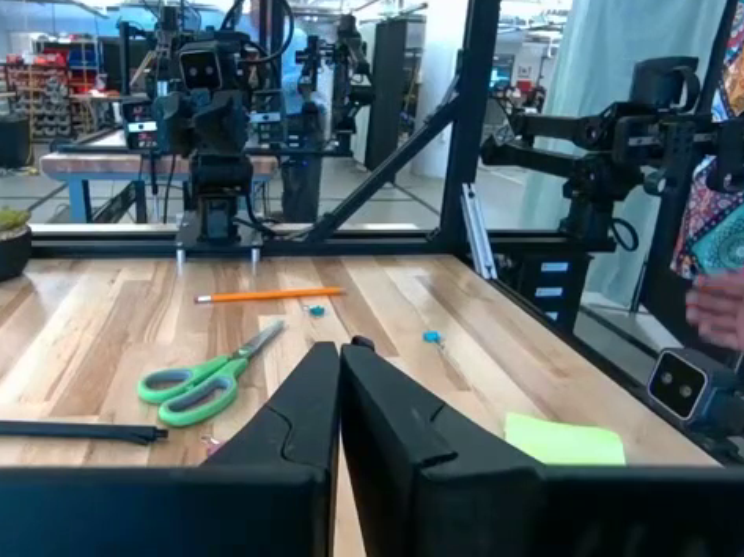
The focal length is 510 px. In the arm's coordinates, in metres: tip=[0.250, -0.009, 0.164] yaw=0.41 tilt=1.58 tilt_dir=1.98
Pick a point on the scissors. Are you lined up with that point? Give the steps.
Scissors: at (205, 378)
Where the gripper would land, going straight down: below the image
Offset right in the image ≈ -0.085 m
Offset up in the image ≈ 0.288 m
Image right, in the arm's axes = (cos(yaw), sin(yaw)) = (cos(0.41), sin(0.41)) = (0.917, 0.399)
Image up, in the arm's axes = (-sin(yaw), cos(yaw)) = (-0.399, 0.917)
Move = offset right × image right + offset up × image up = -0.085 × (0.917, 0.399) + 0.288 × (-0.399, 0.917) = (-0.193, 0.230) m
New position = tip + move = (0.250, -0.009) + (-0.193, 0.230) = (0.057, 0.221) m
Distance to move = √((-0.193)² + 0.230²) = 0.300 m
Lined up (within 0.02 m)? 0.300 ≥ 0.02, so no
